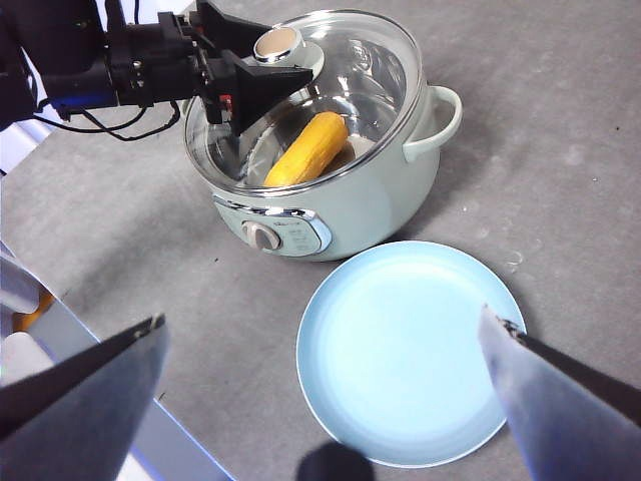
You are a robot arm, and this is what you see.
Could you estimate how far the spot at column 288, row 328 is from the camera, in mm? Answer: The camera is 463 millimetres from the spot at column 288, row 328.
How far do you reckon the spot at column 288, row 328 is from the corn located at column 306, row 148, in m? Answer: Approximately 0.185 metres.
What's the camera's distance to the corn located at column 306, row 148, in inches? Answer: I'd say 18.2 inches.
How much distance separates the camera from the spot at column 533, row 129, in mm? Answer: Roughly 502 millimetres from the viewpoint.
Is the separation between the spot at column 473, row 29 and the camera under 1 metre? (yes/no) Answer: yes
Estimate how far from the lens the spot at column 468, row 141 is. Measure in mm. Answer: 520 millimetres, roughly.
